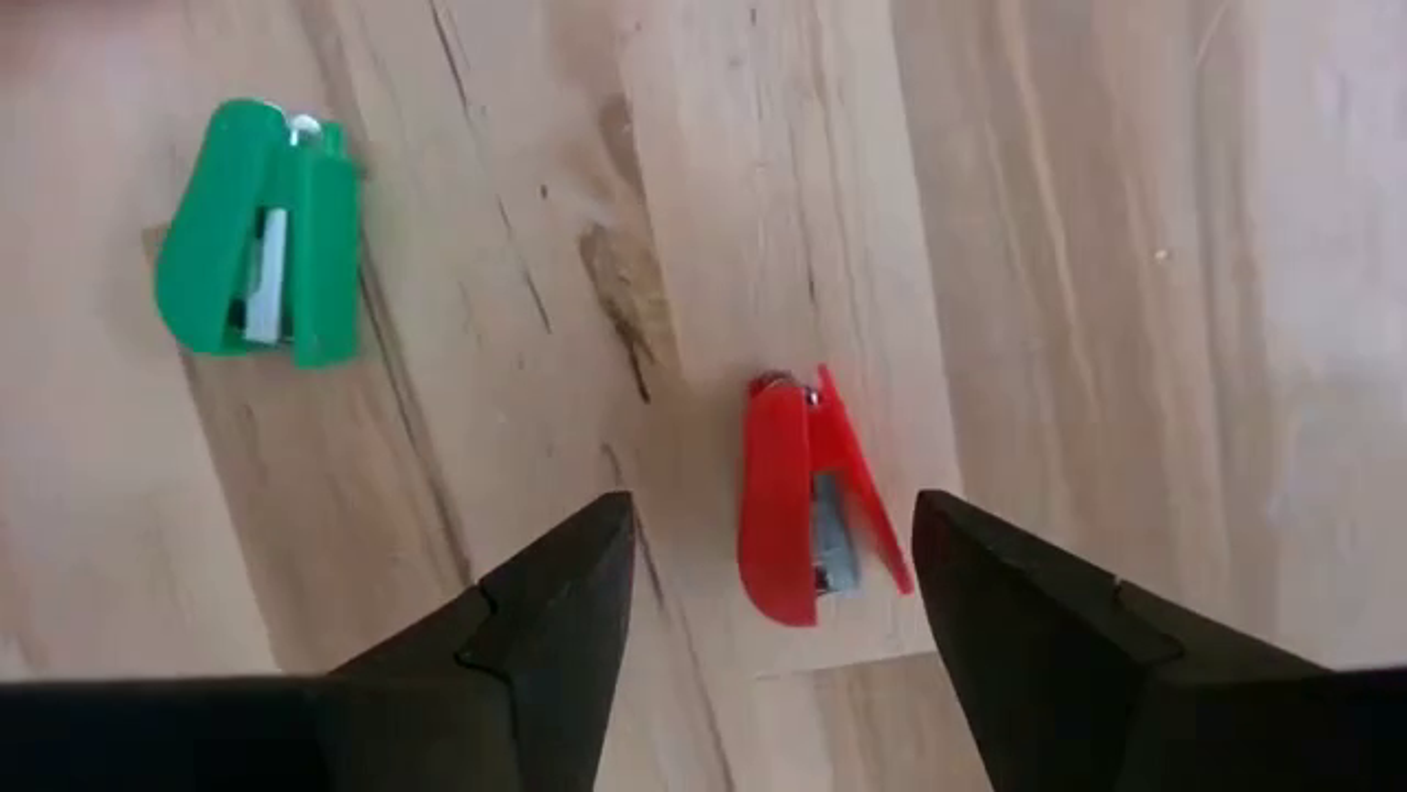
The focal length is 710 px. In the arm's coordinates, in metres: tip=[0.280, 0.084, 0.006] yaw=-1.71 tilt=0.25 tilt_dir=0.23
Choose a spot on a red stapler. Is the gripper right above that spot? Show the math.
Red stapler: pixel (807, 485)
Where the gripper would land: (787, 517)
Error right in the picture: about 0.003 m
Error up in the picture: about 0.005 m
Picture right, in the arm's axes = (cos(yaw), sin(yaw)) = (cos(-1.71), sin(-1.71)) = (-0.139, -0.990)
Picture up, in the arm's axes = (-sin(yaw), cos(yaw)) = (0.990, -0.139)
Move = error right * picture right + error up * picture up = 0.003 * (-0.139, -0.990) + 0.005 * (0.990, -0.139) = (0.005, -0.004) m
New position = tip + move = (0.280, 0.084) + (0.005, -0.004) = (0.285, 0.080) m
Length of the move = sqrt(0.005^2 + (-0.004)^2) = 0.006 m
Lined up (within 0.02 m)? 0.006 < 0.02, so yes
